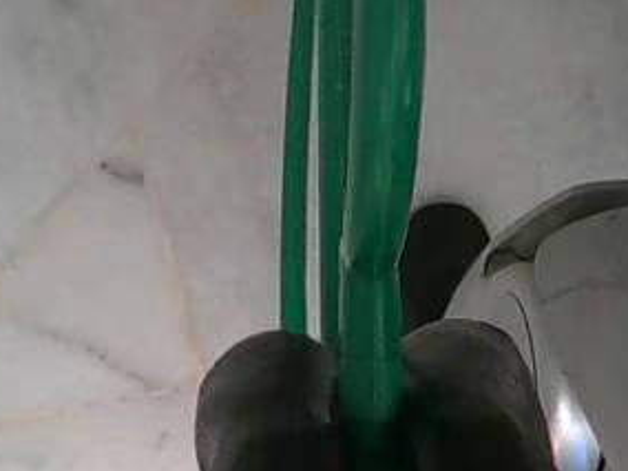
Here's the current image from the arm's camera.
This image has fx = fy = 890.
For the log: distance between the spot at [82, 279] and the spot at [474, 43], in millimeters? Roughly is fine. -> about 307 millimetres
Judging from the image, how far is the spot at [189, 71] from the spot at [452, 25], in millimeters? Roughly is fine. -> about 175 millimetres
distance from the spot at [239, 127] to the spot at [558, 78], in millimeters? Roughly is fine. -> about 211 millimetres
